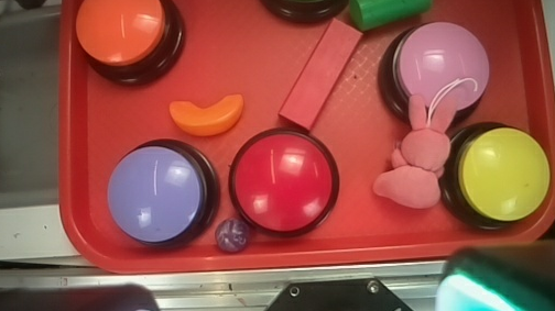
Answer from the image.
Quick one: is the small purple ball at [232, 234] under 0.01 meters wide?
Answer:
No.
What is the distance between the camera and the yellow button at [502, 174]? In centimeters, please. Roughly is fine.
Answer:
Roughly 27 centimeters.
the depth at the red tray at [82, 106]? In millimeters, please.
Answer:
Roughly 294 millimeters.
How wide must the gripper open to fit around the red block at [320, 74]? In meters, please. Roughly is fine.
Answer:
Roughly 0.03 meters.
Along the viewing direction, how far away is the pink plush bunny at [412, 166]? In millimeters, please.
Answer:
Roughly 269 millimeters.
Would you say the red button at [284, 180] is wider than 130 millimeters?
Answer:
No.
